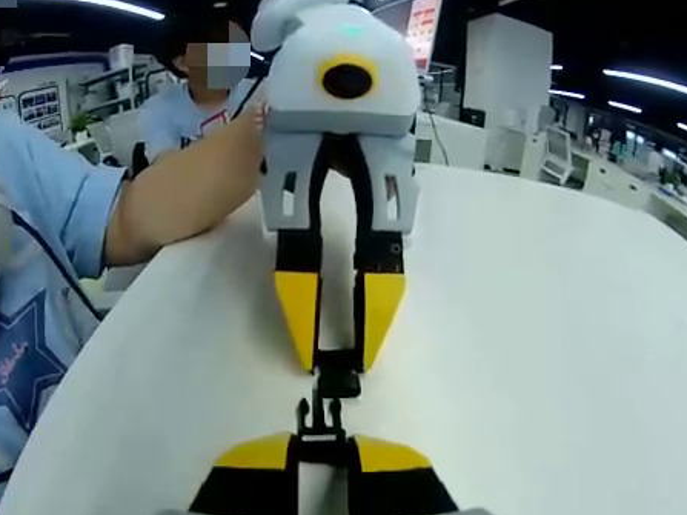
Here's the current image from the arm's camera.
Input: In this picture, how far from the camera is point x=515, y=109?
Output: 3661 mm
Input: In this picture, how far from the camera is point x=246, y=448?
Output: 85 mm
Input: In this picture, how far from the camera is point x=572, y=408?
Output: 126 mm
